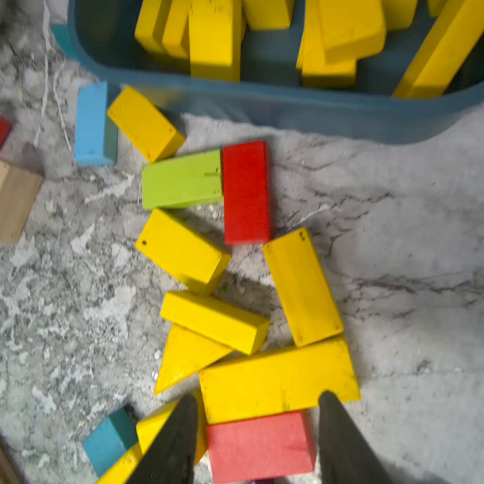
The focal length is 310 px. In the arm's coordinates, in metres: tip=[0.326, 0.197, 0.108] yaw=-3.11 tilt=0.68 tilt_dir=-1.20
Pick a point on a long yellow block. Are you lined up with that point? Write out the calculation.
Long yellow block: pixel (292, 261)
Going straight down, the gripper lands at: (299, 360)
Offset right in the image ≈ -0.002 m
Offset up in the image ≈ 0.053 m
Image right, in the arm's axes = (cos(yaw), sin(yaw)) = (cos(-3.11), sin(-3.11)) = (-1.000, -0.032)
Image up, in the arm's axes = (-sin(yaw), cos(yaw)) = (0.032, -1.000)
Move = offset right × image right + offset up × image up = -0.002 × (-1.000, -0.032) + 0.053 × (0.032, -1.000) = (0.004, -0.053) m
New position = tip + move = (0.326, 0.197) + (0.004, -0.053) = (0.330, 0.144) m
Length of the move = √(0.004² + (-0.053)²) = 0.053 m
Lined up (within 0.02 m)? 0.053 ≥ 0.02, so no
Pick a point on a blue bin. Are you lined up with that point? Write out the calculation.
Blue bin: pixel (268, 100)
Going straight down, the gripper lands at: (299, 360)
Offset right in the image ≈ -0.004 m
Offset up in the image ≈ 0.118 m
Image right, in the arm's axes = (cos(yaw), sin(yaw)) = (cos(-3.11), sin(-3.11)) = (-1.000, -0.032)
Image up, in the arm's axes = (-sin(yaw), cos(yaw)) = (0.032, -1.000)
Move = offset right × image right + offset up × image up = -0.004 × (-1.000, -0.032) + 0.118 × (0.032, -1.000) = (0.008, -0.118) m
New position = tip + move = (0.326, 0.197) + (0.008, -0.118) = (0.334, 0.079) m
Length of the move = √(0.008² + (-0.118)²) = 0.118 m
Lined up (within 0.02 m)? 0.118 ≥ 0.02, so no
